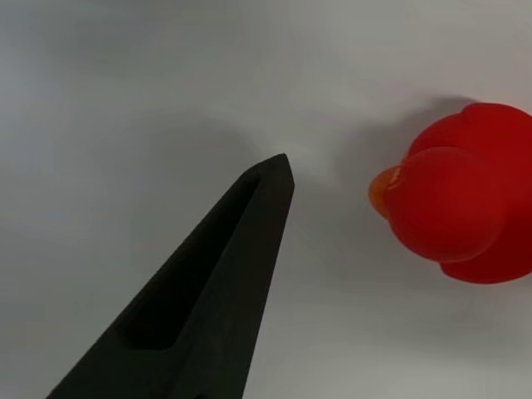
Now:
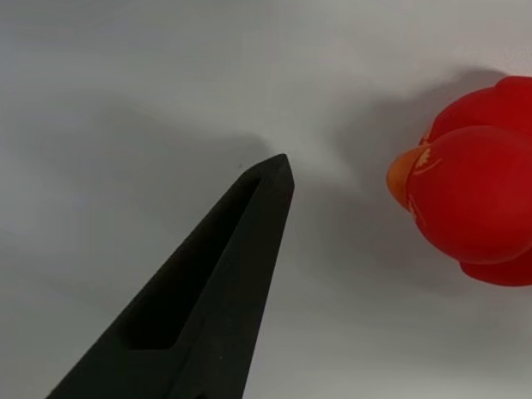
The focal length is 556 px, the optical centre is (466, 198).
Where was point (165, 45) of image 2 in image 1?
[185, 85]
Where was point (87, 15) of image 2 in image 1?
[121, 64]
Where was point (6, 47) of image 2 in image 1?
[58, 96]
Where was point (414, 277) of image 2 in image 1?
[406, 278]
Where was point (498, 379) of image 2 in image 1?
[486, 370]
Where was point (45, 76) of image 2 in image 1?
[88, 118]
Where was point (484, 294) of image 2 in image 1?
[469, 292]
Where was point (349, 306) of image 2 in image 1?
[350, 307]
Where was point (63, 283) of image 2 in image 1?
[107, 294]
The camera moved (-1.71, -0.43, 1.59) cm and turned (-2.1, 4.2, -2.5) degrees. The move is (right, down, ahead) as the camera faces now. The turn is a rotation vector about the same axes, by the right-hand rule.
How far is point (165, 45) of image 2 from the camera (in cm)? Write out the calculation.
In image 1: (185, 85)
Lens distortion: small
Corrected for the turn = (185, 85) rotated by (2.1, -4.2, 2.5) degrees = (135, 45)
Disparity in x = 135 - 165 = -30 px
Pixels from centre = 135 - 466 = -331 px
Depth = (focal length * move right - pixels from centre * move ahead) / disparity = (556 * (-1.71) - (-331) * 1.59) / (-30) = (-950.76 - (-526.29)) / (-30) = -424.47 / (-30) = 14.1 cm
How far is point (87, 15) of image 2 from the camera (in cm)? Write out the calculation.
In image 1: (121, 64)
Lens distortion: too large to triangulate
Depth ~ 13.6 cm
